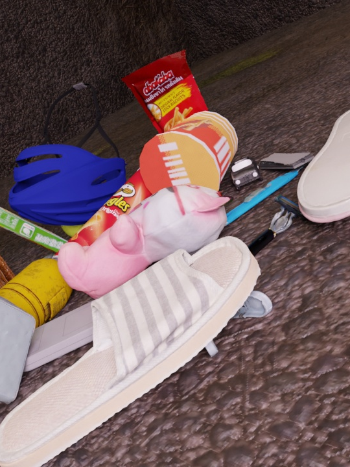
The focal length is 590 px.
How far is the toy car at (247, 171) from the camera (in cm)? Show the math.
Edge pixels: (231, 179), (257, 166)
Actual size across the view: about 4.2 cm
Apparent size = sqrt((257 - 231)^2 + (179 - 166)^2) = 29 px
Distance from the camera = focal length * actual size / apparent size = 590 * 4.2 / 29 = 85.4 cm
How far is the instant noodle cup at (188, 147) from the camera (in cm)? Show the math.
Edge pixels: (141, 153), (235, 152)
Actual size across the view: about 14.2 cm
Apparent size = sqrt((235 - 141)^2 + (153 - 152)^2) = 94 px
Distance from the camera = focal length * actual size / apparent size = 590 * 14.2 / 94 = 89.1 cm
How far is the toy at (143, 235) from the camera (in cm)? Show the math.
Edge pixels: (64, 280), (229, 198)
Actual size across the view: about 21.9 cm
Apparent size = sqrt((229 - 64)^2 + (280 - 198)^2) = 184 px
Distance from the camera = focal length * actual size / apparent size = 590 * 21.9 / 184 = 70.2 cm
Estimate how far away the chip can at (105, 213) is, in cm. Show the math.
Edge pixels: (140, 171), (69, 242)
Actual size across the view: about 14.9 cm
Apparent size = sqrt((140 - 69)^2 + (242 - 171)^2) = 100 px
Distance from the camera = focal length * actual size / apparent size = 590 * 14.9 / 100 = 87.9 cm
